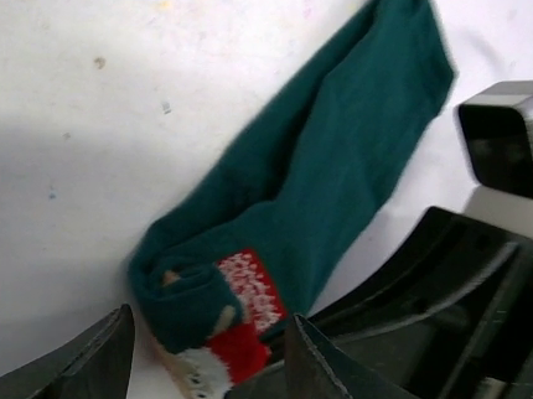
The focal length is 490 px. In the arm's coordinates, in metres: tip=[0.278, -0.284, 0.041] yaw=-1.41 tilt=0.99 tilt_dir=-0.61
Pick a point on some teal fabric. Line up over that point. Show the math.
Teal fabric: pixel (310, 171)
Spot straight below the gripper: (184, 313)
Gap right in the picture ≈ 0.068 m
Gap up in the picture ≈ 0.043 m
Picture right, in the arm's axes = (cos(yaw), sin(yaw)) = (cos(-1.41), sin(-1.41)) = (0.160, -0.987)
Picture up, in the arm's axes = (-sin(yaw), cos(yaw)) = (0.987, 0.160)
Move = gap right × picture right + gap up × picture up = 0.068 × (0.160, -0.987) + 0.043 × (0.987, 0.160) = (0.053, -0.060) m
Goal = tip + move = (0.278, -0.284) + (0.053, -0.060) = (0.331, -0.344) m
Length of the move = √(0.053² + (-0.060)²) = 0.080 m
Already lined up (within 0.02 m)? 0.080 ≥ 0.02, so no
